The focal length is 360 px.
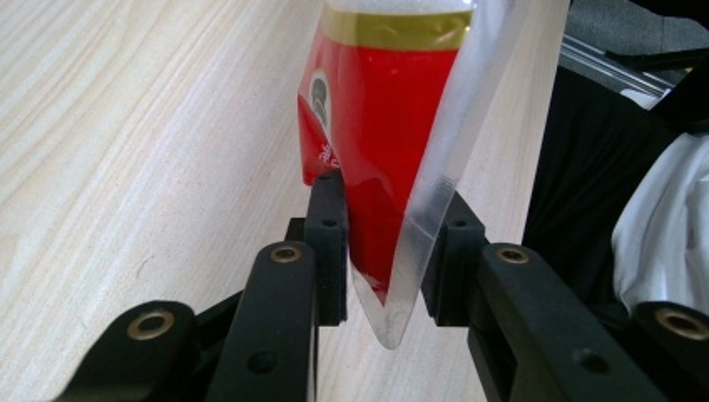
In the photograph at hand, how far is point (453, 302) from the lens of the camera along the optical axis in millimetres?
87

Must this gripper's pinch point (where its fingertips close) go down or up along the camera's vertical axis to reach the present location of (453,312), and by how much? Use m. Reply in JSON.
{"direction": "down", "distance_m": 0.025}

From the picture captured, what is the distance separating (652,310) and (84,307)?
202 mm

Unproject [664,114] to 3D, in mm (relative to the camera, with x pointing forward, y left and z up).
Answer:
(408, -352, 98)

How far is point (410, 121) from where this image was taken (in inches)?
2.81

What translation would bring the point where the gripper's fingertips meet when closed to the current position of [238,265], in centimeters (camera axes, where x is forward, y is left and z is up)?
(6.7, 6.7, -3.0)

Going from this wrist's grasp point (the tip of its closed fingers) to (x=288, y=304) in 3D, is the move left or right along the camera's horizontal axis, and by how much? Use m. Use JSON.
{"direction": "left", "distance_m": 0.021}

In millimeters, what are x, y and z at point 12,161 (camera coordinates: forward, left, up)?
(177, 168, 20)

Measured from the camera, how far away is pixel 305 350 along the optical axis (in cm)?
5.3

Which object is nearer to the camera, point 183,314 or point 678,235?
point 183,314

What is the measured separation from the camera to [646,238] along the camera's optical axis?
279 mm

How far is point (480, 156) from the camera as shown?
0.224m

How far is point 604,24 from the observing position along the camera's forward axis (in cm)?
122.7

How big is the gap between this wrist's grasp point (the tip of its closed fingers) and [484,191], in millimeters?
124

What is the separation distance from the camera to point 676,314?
61 millimetres

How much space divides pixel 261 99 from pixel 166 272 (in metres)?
0.107

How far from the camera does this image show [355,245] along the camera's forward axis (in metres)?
0.096

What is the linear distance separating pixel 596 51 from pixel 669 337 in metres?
1.404

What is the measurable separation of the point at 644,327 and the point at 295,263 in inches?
2.43

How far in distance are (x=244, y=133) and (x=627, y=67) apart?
1.387 metres

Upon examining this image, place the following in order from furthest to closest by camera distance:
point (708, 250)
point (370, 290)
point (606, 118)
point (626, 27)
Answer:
point (626, 27), point (606, 118), point (708, 250), point (370, 290)

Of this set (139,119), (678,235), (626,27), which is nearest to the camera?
(139,119)

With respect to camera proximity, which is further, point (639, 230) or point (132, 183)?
point (639, 230)

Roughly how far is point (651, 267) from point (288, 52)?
0.293m

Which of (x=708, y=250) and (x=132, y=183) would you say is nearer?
(x=132, y=183)

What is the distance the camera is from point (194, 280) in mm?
173

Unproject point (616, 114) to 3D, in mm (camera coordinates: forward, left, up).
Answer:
(354, -257, 85)
